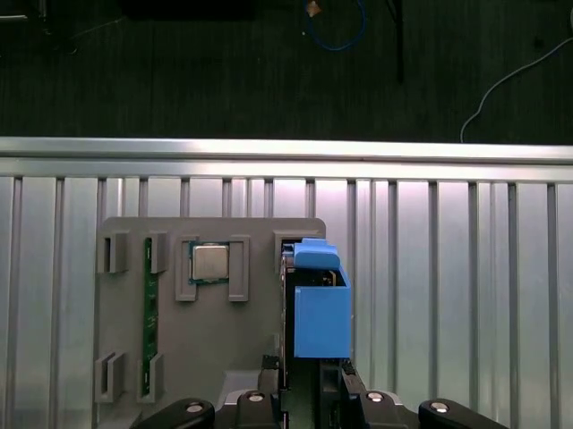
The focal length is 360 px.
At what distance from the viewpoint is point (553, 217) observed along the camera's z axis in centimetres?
34.4

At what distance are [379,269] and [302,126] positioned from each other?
90.7cm

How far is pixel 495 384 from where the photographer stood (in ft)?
1.098

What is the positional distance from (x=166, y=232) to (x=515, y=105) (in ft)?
4.380

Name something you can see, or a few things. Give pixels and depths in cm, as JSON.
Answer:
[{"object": "memory stick", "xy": [149, 294], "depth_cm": 30.3}, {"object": "processor chip", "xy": [209, 264], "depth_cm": 31.5}]

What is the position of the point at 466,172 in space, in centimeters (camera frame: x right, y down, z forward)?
(17.5, -4.5, 34.2)

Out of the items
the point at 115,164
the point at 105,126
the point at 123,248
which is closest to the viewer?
the point at 123,248

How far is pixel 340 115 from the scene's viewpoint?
1179 mm

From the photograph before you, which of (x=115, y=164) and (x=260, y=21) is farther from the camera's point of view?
(x=260, y=21)

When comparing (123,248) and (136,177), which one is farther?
(136,177)

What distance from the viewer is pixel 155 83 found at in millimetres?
1159

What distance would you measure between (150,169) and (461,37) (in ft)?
4.242

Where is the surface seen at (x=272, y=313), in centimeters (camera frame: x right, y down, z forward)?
(-1.3, 8.7, 32.5)

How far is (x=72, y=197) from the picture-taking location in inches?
12.95

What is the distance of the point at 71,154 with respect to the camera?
0.332m

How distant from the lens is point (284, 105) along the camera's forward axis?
117.2 centimetres

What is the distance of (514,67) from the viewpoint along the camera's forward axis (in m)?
1.224

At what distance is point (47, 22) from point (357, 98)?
3.238 feet
